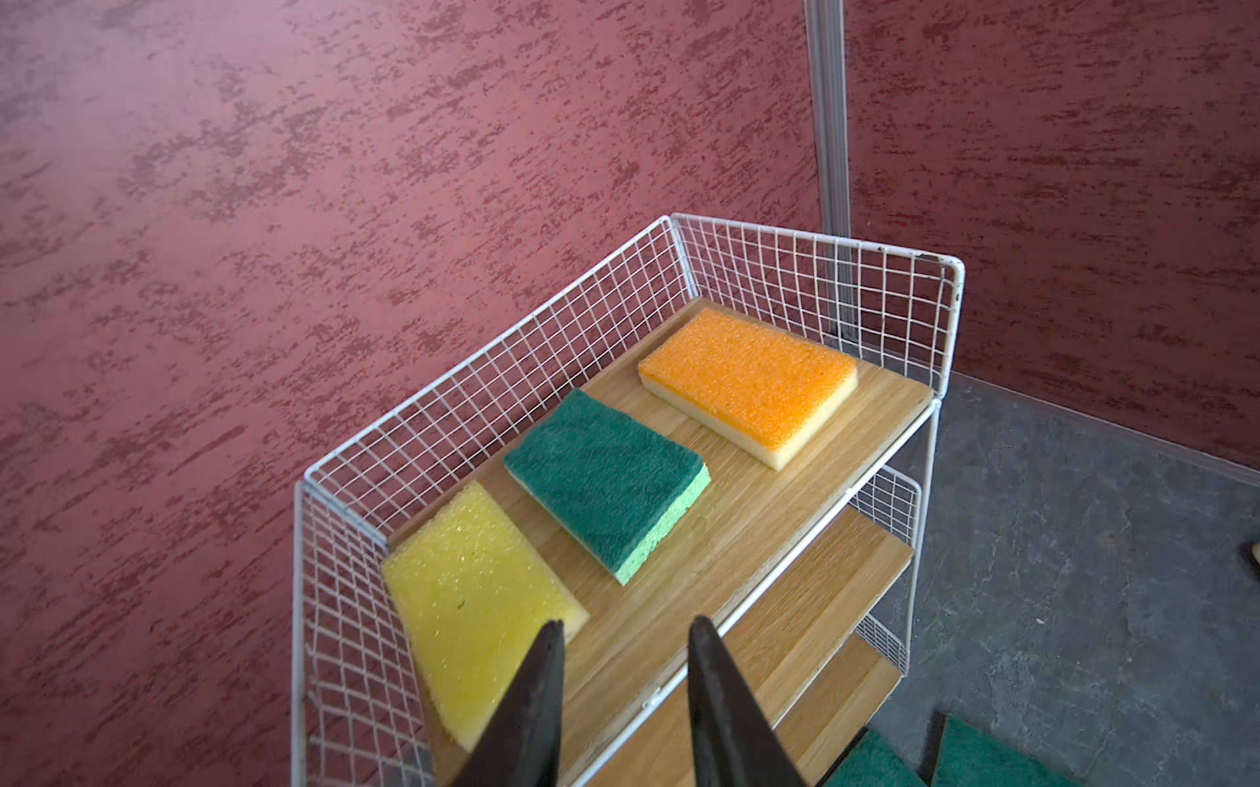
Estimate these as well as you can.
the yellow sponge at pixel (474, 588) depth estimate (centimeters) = 22.0
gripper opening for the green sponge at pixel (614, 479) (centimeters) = 6.8
